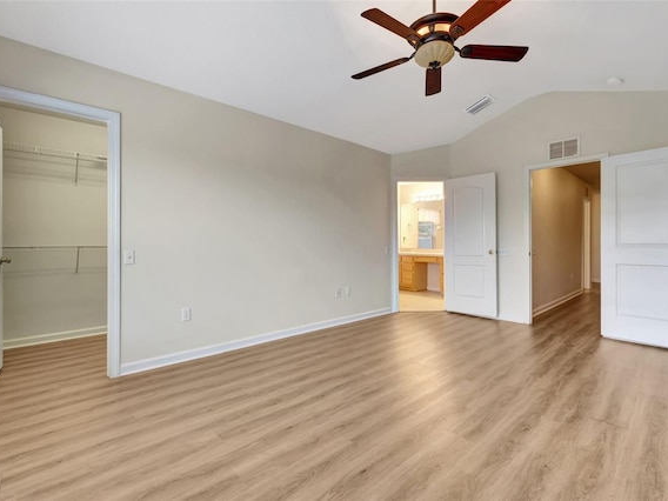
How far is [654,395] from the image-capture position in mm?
2371

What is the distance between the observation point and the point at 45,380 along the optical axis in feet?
9.28

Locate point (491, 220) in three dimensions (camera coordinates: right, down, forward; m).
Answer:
(2.21, -0.42, 4.69)

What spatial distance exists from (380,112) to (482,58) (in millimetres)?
1897

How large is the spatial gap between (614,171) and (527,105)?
1334mm

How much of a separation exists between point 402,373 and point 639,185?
3255 millimetres

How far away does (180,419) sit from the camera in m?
2.19

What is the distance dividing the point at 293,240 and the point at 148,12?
8.01ft

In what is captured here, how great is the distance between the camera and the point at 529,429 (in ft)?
6.45

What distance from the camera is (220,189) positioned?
3482 millimetres

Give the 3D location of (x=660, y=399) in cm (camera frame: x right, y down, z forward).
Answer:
(229, 104, 232)

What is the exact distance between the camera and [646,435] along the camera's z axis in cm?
188

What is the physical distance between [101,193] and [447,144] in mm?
4791

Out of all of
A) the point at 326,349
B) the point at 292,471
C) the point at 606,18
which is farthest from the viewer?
the point at 326,349

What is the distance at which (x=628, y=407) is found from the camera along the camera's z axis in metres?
2.21

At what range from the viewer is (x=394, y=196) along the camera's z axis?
5318 millimetres

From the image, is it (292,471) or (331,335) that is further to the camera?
(331,335)

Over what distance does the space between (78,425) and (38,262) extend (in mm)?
2637

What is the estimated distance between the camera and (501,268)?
4687mm

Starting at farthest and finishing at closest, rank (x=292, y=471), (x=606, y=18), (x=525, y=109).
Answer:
(x=525, y=109) > (x=606, y=18) > (x=292, y=471)

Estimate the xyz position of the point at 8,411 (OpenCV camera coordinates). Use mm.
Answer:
(-2159, 1068, 2322)

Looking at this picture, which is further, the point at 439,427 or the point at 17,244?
the point at 17,244

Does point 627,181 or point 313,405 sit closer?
point 313,405
